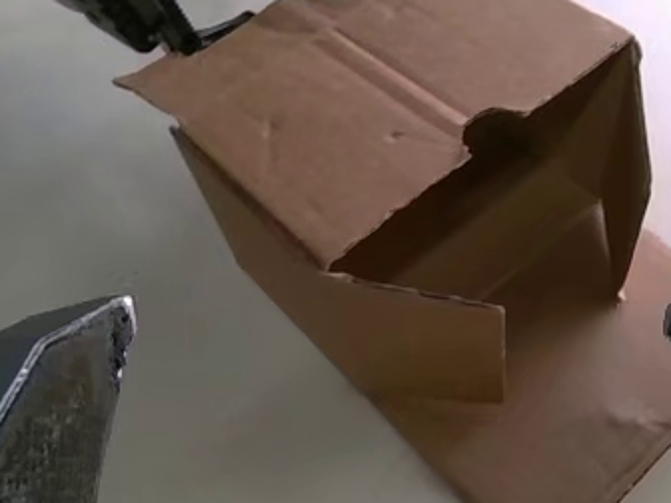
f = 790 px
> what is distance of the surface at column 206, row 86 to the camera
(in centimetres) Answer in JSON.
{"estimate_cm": 20.8}
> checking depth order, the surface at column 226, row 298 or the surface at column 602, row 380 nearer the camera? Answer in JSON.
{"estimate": "surface at column 602, row 380"}
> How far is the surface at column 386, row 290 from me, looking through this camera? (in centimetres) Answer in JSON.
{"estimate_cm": 17.0}
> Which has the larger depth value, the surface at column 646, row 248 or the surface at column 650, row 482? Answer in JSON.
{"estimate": "surface at column 646, row 248"}
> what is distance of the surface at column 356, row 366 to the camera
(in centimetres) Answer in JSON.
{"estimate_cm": 21.6}
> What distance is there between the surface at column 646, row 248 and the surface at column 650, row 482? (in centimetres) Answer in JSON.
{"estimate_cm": 7.3}
